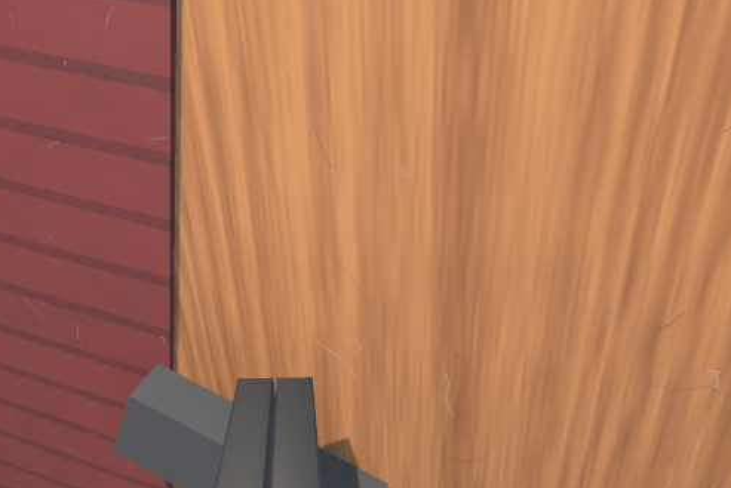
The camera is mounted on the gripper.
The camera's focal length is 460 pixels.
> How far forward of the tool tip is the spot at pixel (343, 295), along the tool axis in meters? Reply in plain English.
Approx. 0.019 m.
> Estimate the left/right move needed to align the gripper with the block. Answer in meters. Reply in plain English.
0.028 m to the left or so.
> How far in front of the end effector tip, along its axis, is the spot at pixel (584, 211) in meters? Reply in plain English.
Around 0.012 m to go.
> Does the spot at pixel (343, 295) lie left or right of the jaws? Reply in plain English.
Right, no doubt.
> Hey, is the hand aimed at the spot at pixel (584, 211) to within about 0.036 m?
no
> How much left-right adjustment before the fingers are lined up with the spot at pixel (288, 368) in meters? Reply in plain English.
About 0.002 m to the right.
